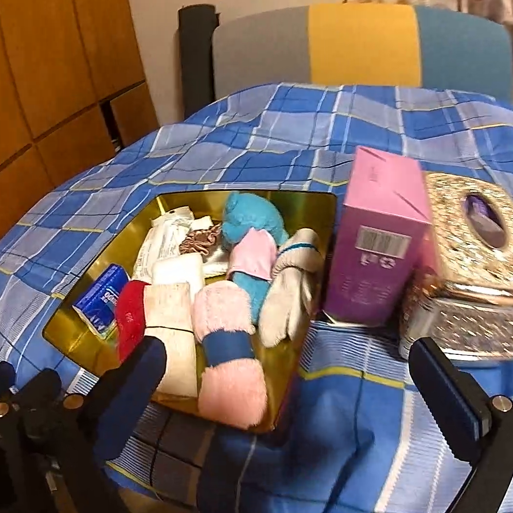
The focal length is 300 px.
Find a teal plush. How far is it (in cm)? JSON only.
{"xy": [247, 211], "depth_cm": 31.6}
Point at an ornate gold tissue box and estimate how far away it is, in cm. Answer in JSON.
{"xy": [482, 291], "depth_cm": 16.5}
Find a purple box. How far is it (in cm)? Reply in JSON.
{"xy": [385, 223], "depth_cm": 18.4}
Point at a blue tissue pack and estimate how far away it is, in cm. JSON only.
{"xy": [95, 306], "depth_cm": 26.8}
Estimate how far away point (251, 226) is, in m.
0.309
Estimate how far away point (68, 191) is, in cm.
66.6
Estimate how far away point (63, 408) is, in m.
0.057
